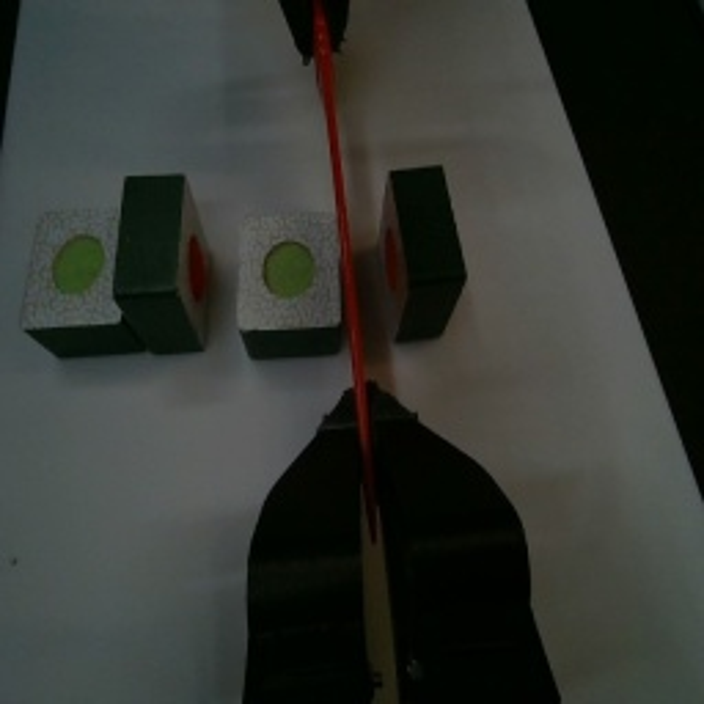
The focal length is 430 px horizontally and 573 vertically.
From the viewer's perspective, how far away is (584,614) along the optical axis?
5.70 inches

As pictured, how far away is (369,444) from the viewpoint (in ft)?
0.369

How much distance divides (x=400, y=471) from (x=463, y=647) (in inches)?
1.19

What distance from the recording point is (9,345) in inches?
6.63

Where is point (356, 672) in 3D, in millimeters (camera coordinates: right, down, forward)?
(0, 38, 67)

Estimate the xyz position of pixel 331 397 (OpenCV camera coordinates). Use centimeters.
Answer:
(-0.9, 1.3, 16.4)

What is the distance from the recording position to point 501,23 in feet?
0.752

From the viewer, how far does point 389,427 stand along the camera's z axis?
4.35 inches

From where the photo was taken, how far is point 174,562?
0.480 ft

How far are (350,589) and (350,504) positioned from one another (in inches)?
0.58

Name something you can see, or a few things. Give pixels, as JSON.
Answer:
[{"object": "knife", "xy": [339, 193]}]

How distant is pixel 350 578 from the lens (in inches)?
2.82

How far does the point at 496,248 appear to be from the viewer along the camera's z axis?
187mm
